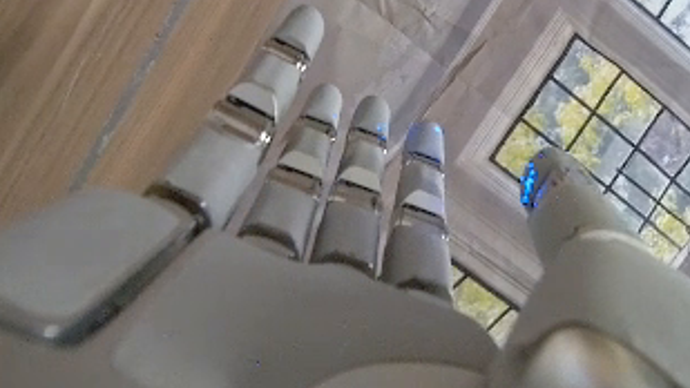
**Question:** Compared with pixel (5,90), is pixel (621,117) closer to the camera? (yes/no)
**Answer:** No.

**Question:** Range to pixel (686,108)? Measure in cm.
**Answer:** 55.2

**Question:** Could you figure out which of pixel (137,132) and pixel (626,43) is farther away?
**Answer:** pixel (626,43)

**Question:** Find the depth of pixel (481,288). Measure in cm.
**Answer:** 59.4

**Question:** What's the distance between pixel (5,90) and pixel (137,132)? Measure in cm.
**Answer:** 16.0

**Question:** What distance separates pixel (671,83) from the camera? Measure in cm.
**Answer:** 54.4

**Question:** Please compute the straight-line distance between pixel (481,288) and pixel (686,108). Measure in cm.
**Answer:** 31.2

